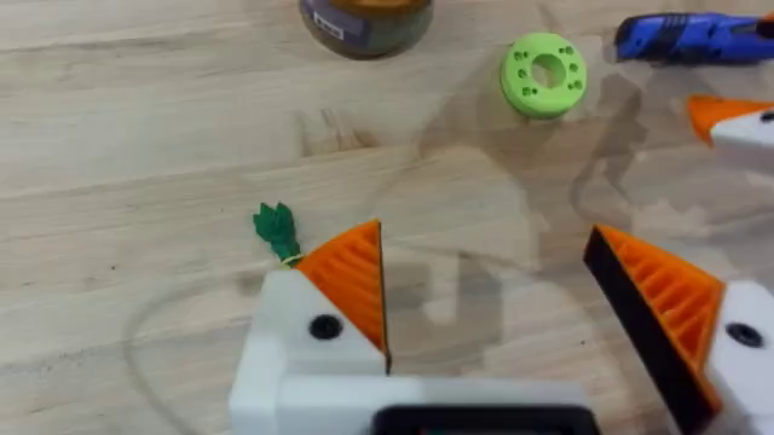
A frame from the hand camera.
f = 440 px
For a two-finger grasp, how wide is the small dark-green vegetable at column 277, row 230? roughly 3.1 cm
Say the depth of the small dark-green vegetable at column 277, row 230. roughly 38.9 cm
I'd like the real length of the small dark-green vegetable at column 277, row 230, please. roughly 5.1 cm
